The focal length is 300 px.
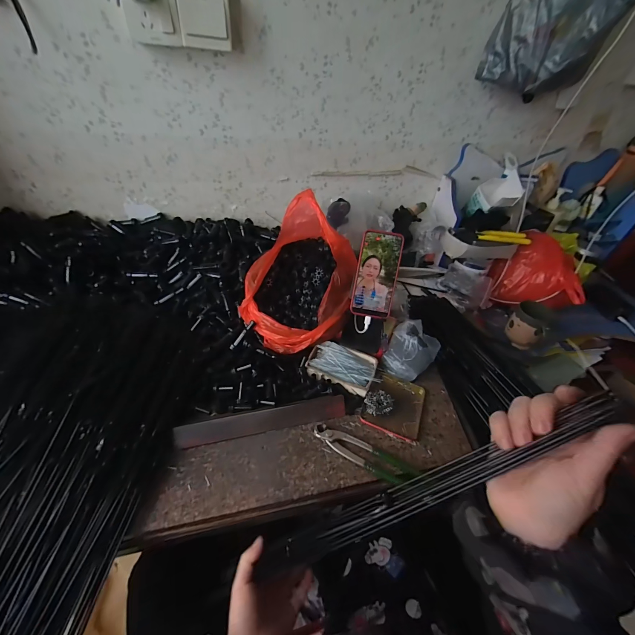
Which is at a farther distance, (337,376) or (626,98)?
(626,98)

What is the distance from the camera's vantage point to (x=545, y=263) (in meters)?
0.773

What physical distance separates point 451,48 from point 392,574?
41.51 inches

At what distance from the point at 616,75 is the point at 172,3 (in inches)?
42.81

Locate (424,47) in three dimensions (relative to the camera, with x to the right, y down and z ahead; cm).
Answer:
(23.4, -59.0, 64.6)

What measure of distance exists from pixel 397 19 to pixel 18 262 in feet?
3.025

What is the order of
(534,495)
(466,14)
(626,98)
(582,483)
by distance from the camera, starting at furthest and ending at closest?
(626,98)
(466,14)
(534,495)
(582,483)

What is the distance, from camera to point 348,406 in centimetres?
54.4

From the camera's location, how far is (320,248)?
0.659 metres

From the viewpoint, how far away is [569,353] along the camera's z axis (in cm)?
90.0

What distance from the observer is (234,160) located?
71.4cm

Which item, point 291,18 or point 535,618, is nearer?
point 535,618

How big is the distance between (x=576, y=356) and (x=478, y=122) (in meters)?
0.739

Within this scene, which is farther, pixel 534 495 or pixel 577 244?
pixel 577 244

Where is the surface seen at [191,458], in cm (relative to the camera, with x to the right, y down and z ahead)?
(-19.7, 22.0, 46.2)

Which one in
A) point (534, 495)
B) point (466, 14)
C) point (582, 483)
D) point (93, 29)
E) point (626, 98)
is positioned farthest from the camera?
point (626, 98)

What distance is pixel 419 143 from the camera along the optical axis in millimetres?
776

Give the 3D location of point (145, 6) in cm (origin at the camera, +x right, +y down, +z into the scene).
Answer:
(-28.8, -52.0, 49.5)

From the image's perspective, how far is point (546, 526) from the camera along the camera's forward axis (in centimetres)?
21.4

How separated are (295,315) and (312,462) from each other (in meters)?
0.270

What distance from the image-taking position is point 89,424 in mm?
421

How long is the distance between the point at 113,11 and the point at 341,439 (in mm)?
840

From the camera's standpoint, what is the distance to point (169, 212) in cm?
76.0
